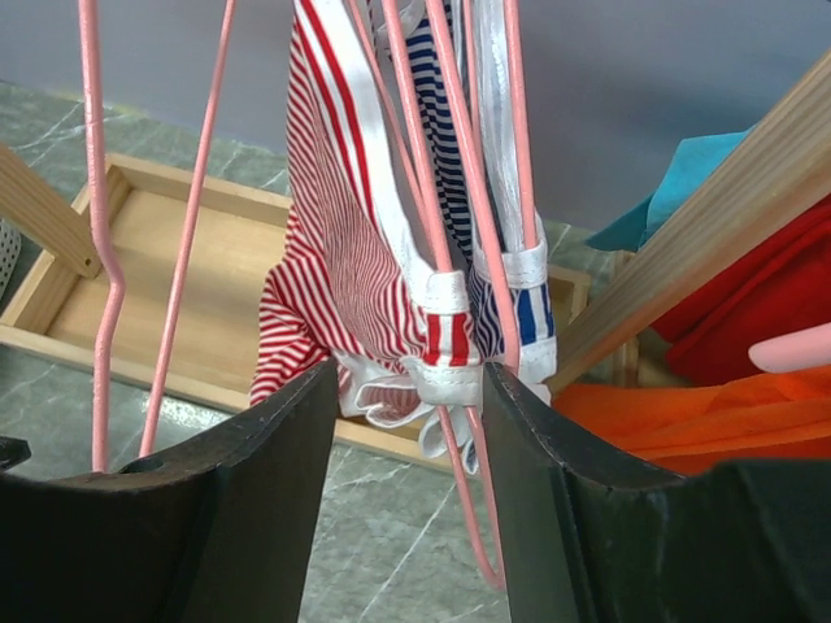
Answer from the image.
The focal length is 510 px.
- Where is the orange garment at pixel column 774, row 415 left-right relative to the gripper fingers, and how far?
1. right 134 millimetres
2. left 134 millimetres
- 1
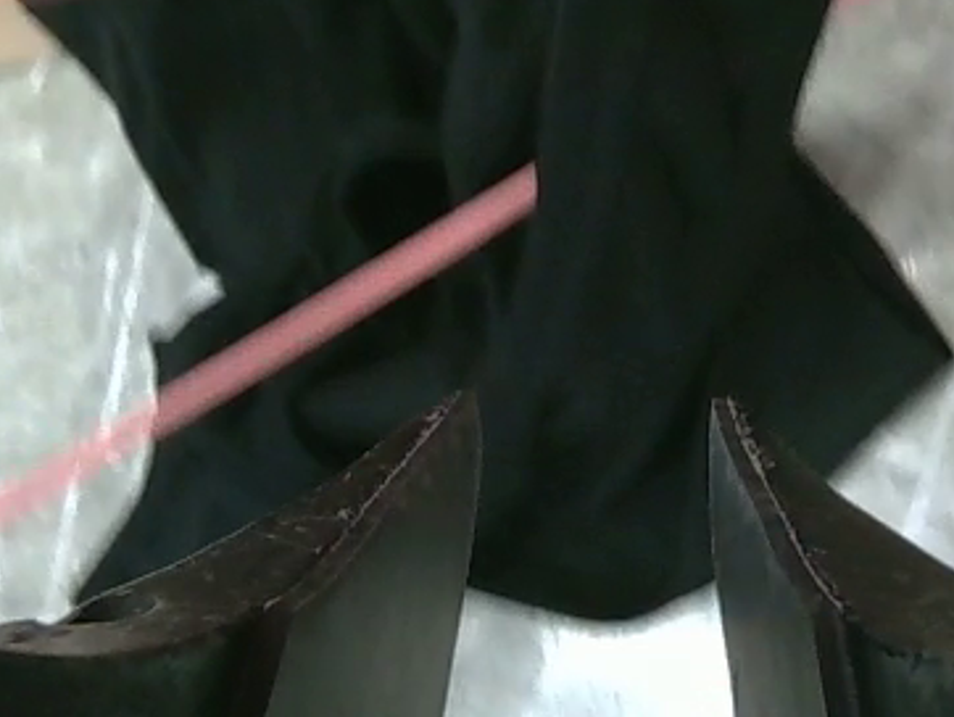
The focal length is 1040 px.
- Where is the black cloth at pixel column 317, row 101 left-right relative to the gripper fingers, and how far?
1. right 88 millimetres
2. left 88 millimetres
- 2
